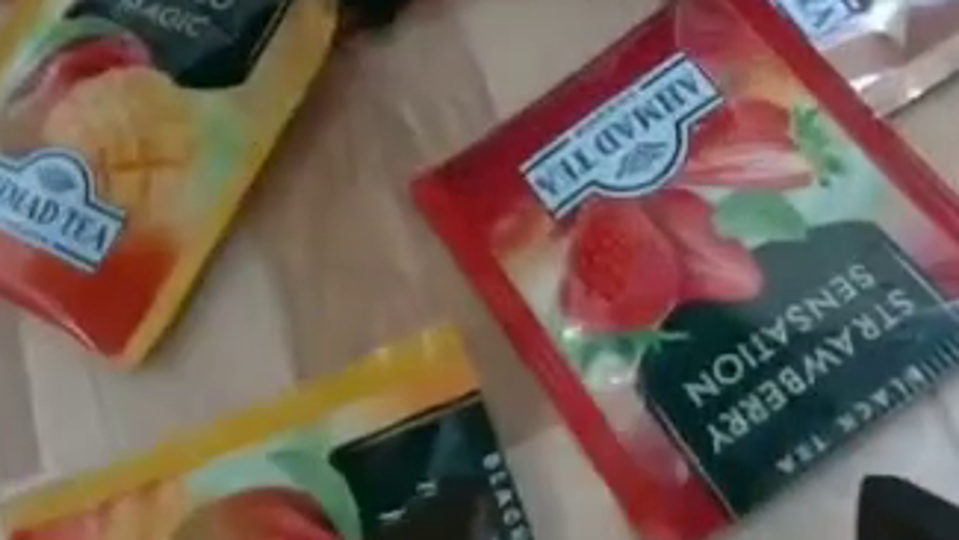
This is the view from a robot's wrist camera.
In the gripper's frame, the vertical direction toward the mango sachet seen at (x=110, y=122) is up.
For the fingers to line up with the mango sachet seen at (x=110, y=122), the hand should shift 9.2cm left.
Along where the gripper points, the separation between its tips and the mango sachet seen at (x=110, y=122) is 7.0cm.
